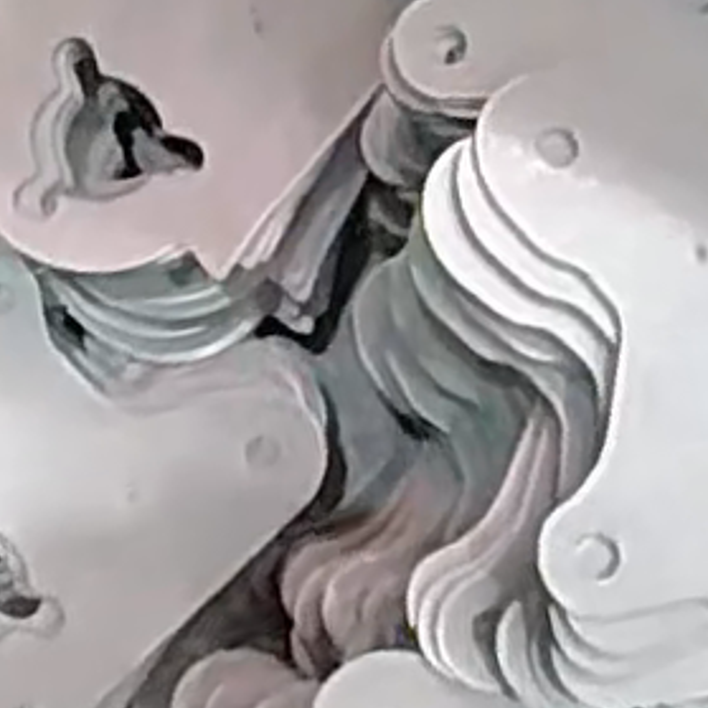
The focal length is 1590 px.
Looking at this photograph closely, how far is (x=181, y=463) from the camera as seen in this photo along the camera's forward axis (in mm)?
519

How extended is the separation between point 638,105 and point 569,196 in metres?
0.03

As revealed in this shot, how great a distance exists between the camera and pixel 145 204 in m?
0.47

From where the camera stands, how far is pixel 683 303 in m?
0.41

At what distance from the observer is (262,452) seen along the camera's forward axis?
1.716 ft

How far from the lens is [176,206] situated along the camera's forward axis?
18.40 inches

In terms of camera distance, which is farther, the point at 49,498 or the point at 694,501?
the point at 49,498

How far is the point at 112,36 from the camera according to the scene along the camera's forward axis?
475 millimetres

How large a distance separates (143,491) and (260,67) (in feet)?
0.47

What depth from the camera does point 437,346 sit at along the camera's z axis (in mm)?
454

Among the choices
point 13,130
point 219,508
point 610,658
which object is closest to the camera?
point 610,658

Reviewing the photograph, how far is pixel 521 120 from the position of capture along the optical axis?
0.40 meters

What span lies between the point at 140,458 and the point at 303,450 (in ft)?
0.17

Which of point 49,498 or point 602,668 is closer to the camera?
point 602,668

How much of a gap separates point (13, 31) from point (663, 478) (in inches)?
9.05

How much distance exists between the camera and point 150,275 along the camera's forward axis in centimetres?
49.9

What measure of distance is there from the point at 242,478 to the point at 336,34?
0.15m

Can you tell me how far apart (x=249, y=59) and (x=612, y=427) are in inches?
6.50

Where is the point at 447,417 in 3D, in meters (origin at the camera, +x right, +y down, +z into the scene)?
(0.028, 0.018, 0.478)

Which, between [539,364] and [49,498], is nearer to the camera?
[539,364]

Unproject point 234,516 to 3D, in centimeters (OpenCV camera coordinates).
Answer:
(-3.9, 5.2, 51.7)

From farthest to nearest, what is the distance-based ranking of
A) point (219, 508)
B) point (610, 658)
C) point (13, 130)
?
1. point (219, 508)
2. point (13, 130)
3. point (610, 658)

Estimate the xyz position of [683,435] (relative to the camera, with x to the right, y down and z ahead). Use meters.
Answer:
(0.081, 0.020, 0.401)
